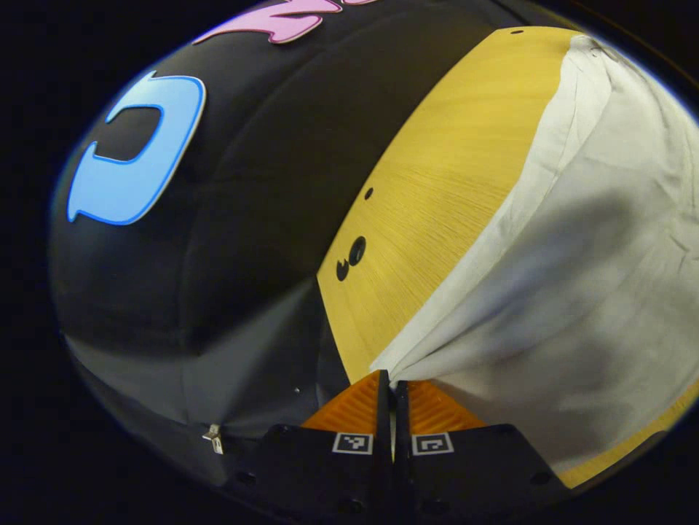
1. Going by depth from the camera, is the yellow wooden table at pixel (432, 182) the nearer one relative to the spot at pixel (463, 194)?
No.
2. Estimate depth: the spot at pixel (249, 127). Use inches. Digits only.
11
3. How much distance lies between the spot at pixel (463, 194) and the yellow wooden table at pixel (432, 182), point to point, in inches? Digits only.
3
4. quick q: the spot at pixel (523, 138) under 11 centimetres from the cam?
No.
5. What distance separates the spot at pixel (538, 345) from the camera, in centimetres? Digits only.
9
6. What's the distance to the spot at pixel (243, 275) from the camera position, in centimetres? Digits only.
47
